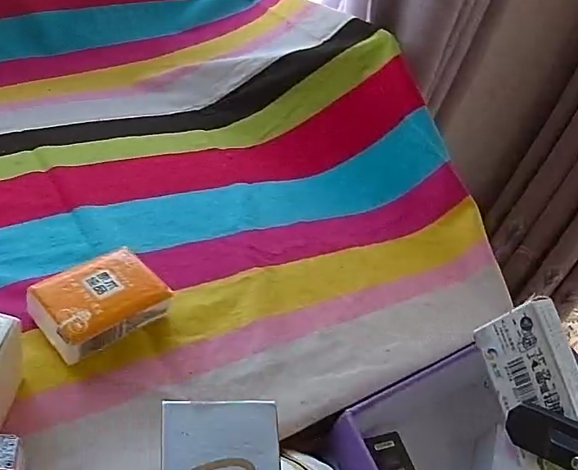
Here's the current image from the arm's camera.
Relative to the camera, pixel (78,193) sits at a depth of 39 cm.
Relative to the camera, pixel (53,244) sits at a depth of 33 cm.
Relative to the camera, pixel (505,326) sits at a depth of 19 cm.
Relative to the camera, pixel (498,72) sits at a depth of 86 cm.
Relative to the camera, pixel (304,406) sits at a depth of 29 cm.
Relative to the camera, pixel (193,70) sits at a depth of 61 cm.
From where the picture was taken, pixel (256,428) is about 11 cm away.
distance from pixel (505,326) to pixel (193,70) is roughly 52 cm
